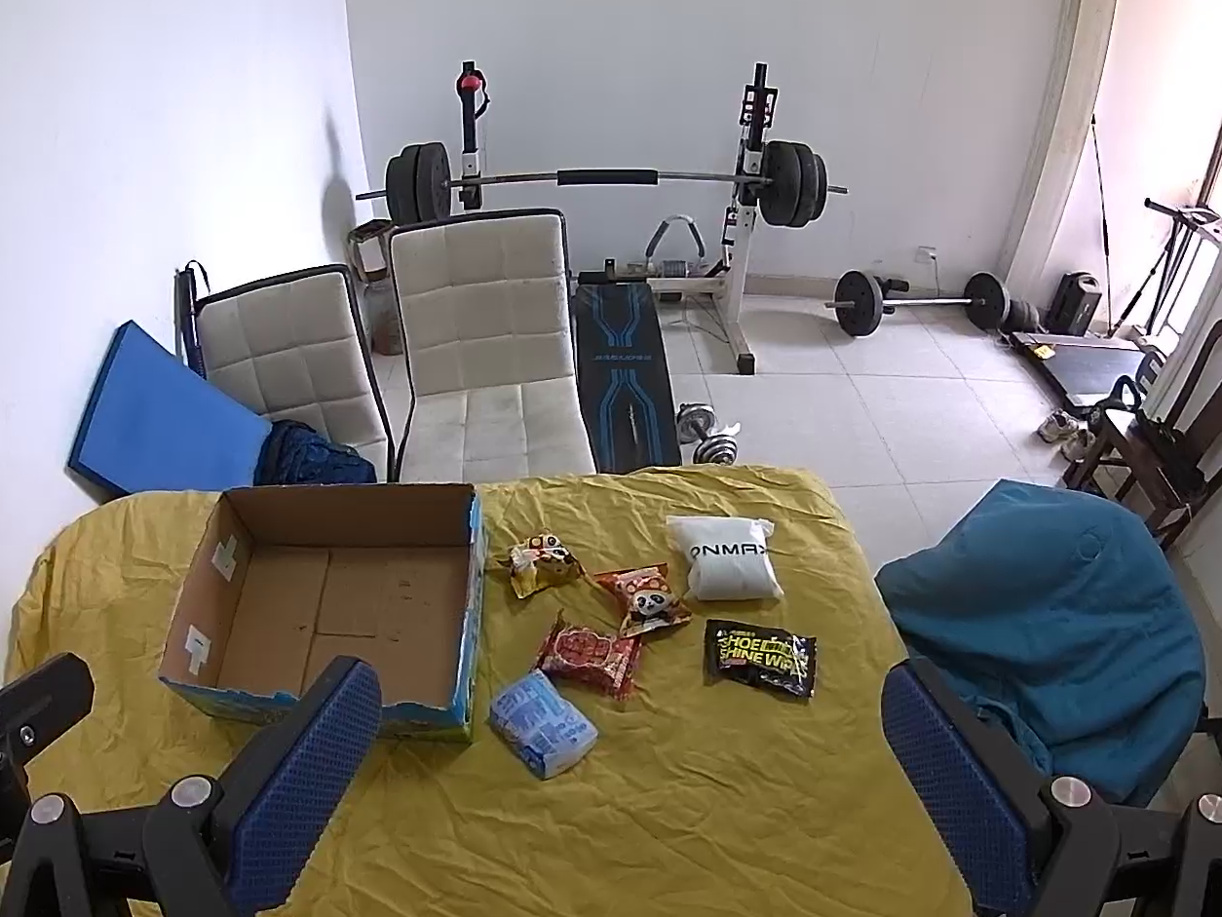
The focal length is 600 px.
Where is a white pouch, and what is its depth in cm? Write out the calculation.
Pixel: (731, 571)
Endpoints: (723, 517), (726, 602)
Apparent span = sqrt((726 - 723)^2 + (602 - 517)^2) = 85 px
Physical span ≈ 10.2 cm
Depth = focal length * physical span / apparent span = 600 * 10.2 / 85 = 72.0 cm
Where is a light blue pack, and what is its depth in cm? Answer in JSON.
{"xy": [541, 725], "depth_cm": 53.5}
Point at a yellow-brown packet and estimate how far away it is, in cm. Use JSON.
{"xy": [544, 561], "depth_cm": 67.1}
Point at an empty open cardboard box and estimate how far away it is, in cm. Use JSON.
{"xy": [334, 608], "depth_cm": 62.3}
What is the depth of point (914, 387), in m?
2.170
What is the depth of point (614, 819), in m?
0.496
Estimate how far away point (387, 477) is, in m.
1.188
